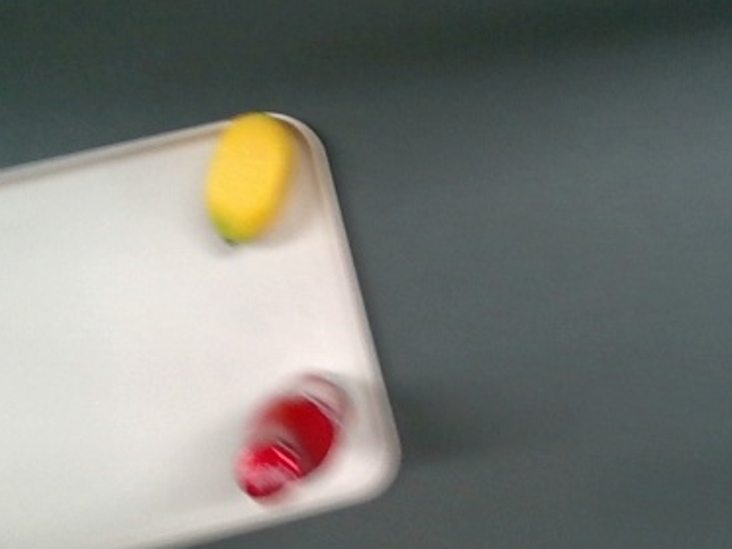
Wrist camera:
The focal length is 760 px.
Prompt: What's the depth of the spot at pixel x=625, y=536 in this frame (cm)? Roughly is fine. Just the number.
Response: 50

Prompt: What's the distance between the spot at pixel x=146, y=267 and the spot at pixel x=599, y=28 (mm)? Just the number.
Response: 338

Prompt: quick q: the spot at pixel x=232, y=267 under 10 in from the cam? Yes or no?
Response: no

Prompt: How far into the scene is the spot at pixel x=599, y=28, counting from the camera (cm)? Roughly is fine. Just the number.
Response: 50

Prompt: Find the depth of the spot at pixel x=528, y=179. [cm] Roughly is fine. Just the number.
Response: 50

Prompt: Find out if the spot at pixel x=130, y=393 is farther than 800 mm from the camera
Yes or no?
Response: no

